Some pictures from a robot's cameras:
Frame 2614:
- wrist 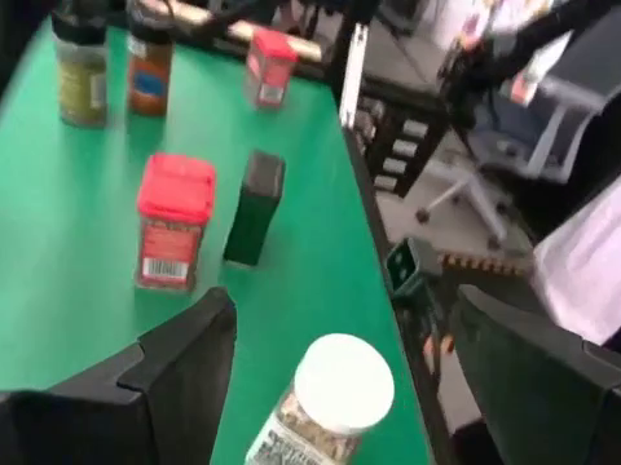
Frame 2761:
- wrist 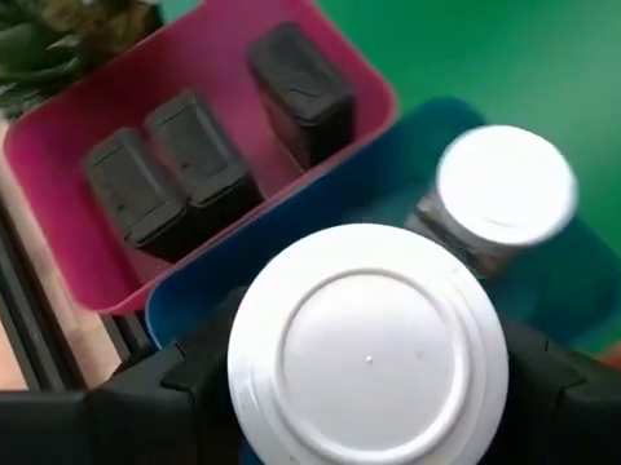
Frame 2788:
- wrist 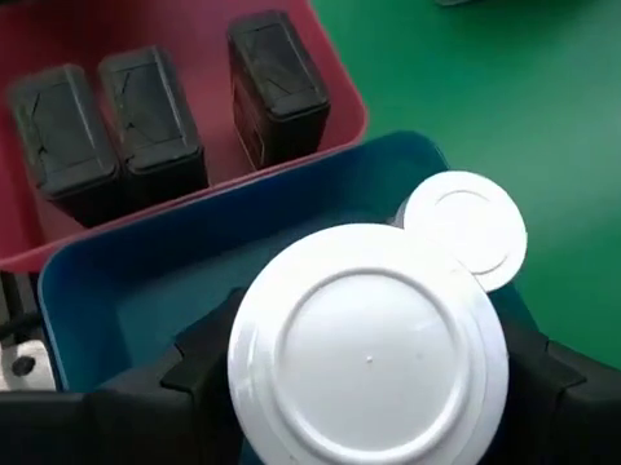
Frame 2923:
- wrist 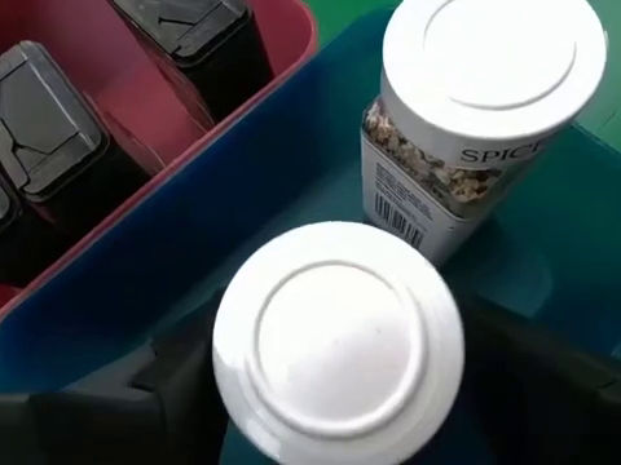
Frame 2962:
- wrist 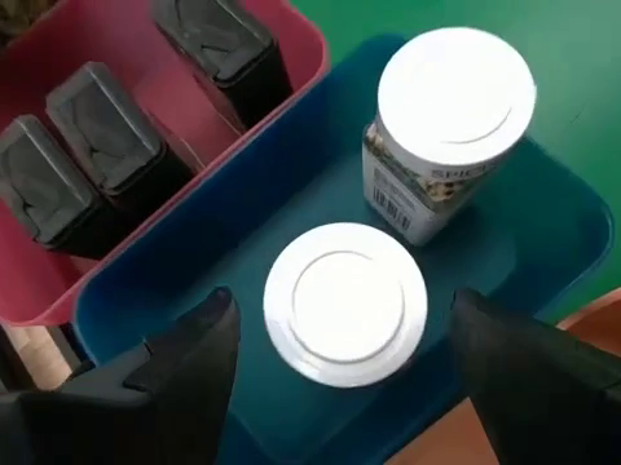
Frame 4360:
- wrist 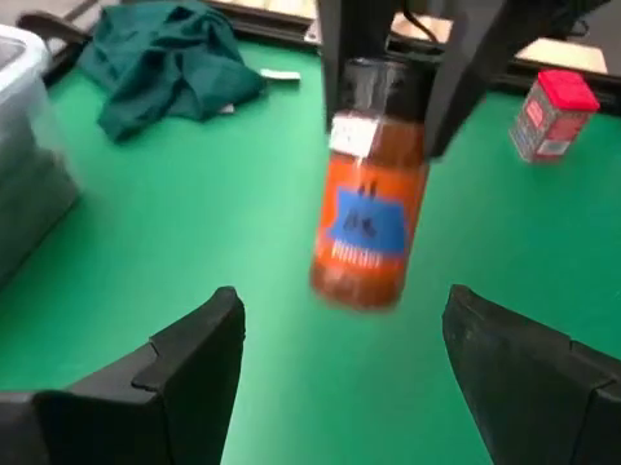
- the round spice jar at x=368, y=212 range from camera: 17.6cm
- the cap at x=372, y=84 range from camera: 16.5cm
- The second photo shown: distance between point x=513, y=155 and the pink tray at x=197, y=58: 19.7cm
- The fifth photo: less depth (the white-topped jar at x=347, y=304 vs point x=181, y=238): The white-topped jar at x=347, y=304
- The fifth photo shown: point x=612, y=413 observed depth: 5.5cm
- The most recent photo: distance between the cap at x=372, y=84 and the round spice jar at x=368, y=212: 5.1cm
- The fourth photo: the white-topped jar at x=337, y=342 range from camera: 7.4cm
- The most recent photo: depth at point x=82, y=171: 44.4cm
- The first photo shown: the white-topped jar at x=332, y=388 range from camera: 18.5cm
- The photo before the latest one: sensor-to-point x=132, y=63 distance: 25.3cm
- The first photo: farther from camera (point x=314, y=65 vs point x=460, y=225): Point x=460, y=225
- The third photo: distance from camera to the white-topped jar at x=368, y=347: 6.7cm
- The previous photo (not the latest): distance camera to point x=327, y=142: 21.7cm
